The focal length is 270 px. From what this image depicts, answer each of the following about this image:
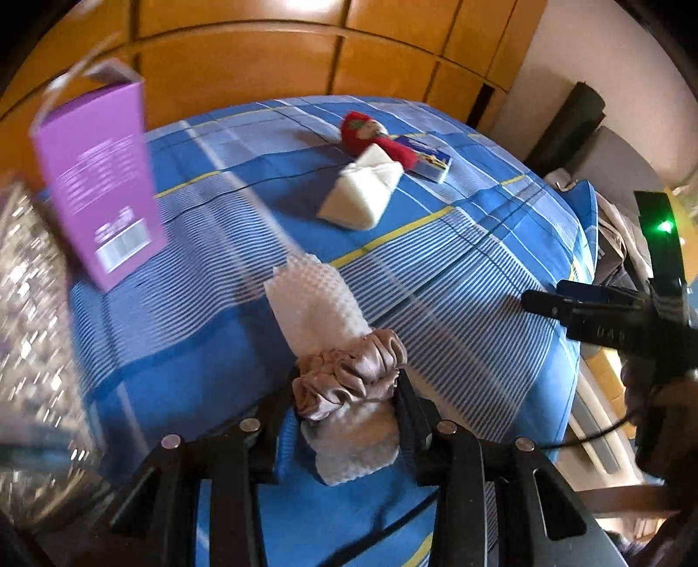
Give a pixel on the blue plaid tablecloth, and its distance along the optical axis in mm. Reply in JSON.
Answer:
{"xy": [458, 271], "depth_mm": 191}

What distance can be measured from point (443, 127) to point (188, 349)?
58.4cm

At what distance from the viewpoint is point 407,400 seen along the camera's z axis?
90 millimetres

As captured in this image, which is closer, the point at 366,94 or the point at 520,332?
the point at 520,332

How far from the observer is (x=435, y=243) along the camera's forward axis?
0.205 m

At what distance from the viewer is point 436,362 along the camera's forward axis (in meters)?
0.143

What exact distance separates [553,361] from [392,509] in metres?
0.167

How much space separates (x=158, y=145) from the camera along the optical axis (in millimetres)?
228

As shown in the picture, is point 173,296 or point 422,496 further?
point 173,296

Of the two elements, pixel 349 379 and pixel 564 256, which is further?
pixel 564 256

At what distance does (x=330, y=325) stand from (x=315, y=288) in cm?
1.9

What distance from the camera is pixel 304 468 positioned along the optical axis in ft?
0.327

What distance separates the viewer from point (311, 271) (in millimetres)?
125

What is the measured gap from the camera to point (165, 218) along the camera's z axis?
16.7 centimetres

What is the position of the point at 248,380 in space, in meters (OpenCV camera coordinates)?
(-0.047, 0.036, 0.117)

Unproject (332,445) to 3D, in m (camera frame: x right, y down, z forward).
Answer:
(-0.005, 0.054, 0.092)

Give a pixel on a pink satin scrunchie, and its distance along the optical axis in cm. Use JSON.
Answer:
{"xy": [349, 377], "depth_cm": 9.4}

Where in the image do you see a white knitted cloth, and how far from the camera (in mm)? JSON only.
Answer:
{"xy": [316, 301], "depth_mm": 117}

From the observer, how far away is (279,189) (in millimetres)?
209

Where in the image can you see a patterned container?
(31, 327)

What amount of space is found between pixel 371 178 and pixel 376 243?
55mm
